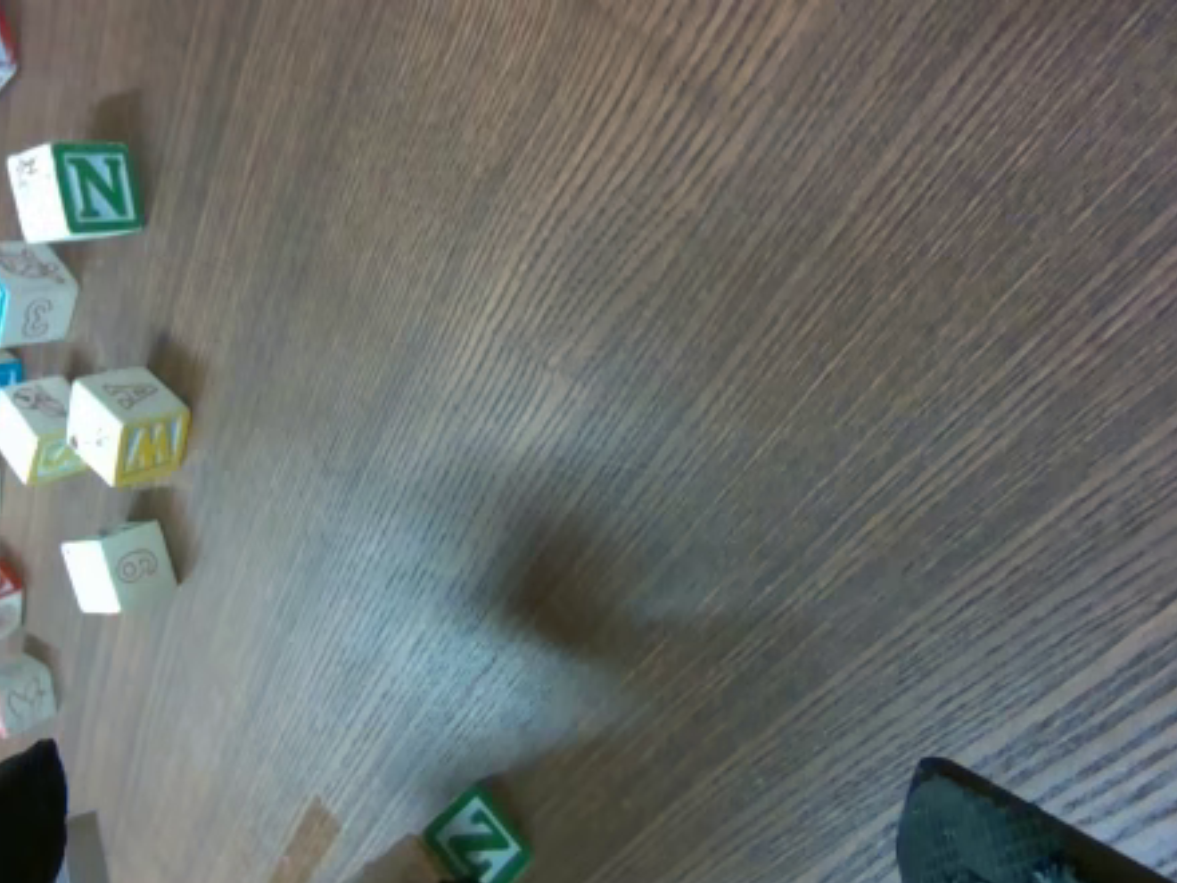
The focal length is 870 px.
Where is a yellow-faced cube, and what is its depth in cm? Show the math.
Position in the image: (127, 429)
Endpoints: (68, 437), (189, 416)
Size in the image = √((189 − 68)² + (437 − 416)²) = 123 px
Actual size ≈ 4.5 cm
Depth = focal length × actual size / size in the image = 870 × 4.5 / 123 = 31.8 cm
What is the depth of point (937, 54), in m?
0.158
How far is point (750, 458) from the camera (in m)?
0.201
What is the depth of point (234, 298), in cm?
29.3
